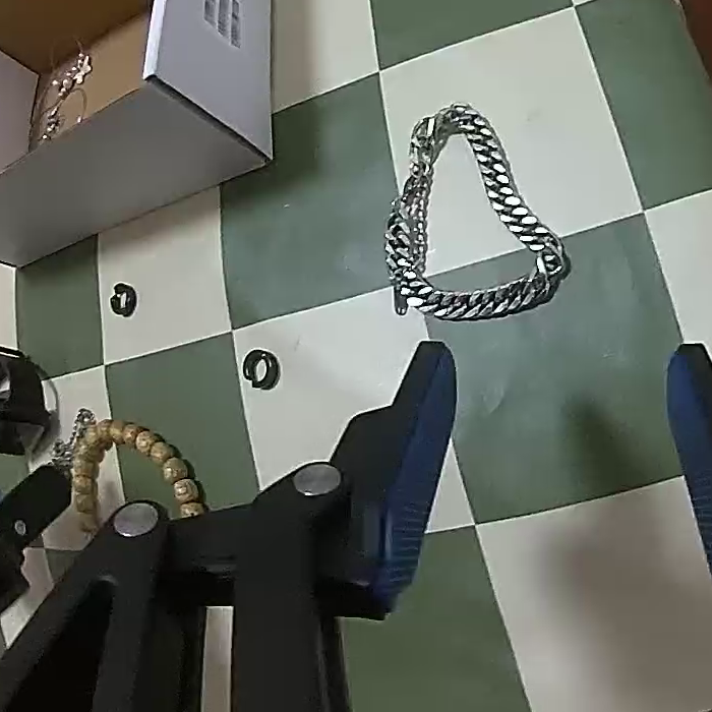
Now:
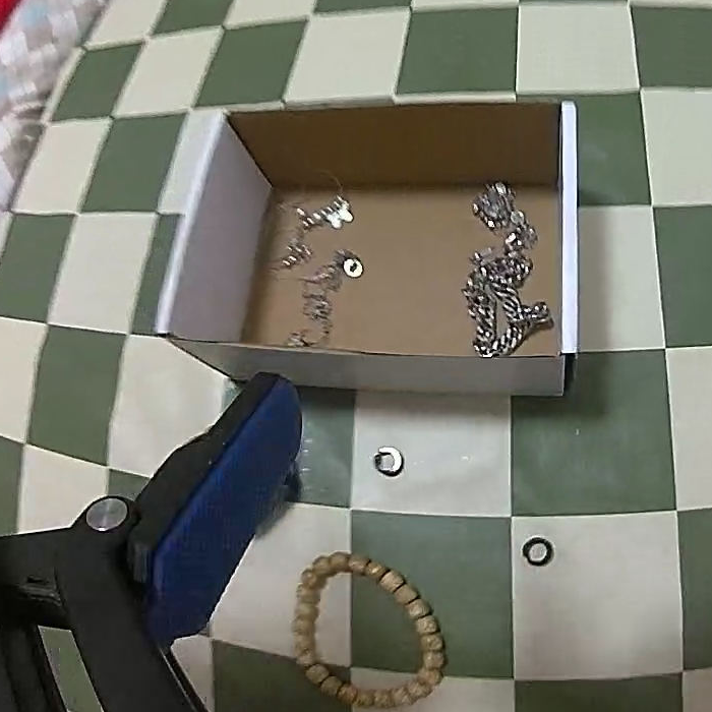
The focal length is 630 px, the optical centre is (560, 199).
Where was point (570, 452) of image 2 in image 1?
[283, 232]
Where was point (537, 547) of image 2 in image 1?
[260, 363]
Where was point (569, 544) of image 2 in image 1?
[294, 351]
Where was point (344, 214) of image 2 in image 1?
[85, 67]
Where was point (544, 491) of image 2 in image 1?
[263, 289]
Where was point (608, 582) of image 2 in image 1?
[348, 398]
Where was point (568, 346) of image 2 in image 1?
[148, 66]
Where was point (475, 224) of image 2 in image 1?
hidden
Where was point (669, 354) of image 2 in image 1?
[384, 77]
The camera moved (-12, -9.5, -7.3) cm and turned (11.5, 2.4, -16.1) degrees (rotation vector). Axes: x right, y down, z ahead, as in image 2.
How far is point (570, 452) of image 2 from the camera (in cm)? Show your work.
Match in image 1: (283, 232)
Lens distortion: too large to triangulate
Depth by eye ~ 27.9 cm
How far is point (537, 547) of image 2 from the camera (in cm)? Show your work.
Match in image 1: (260, 363)
Lens distortion: too large to triangulate
Depth by eye ~ 25.6 cm
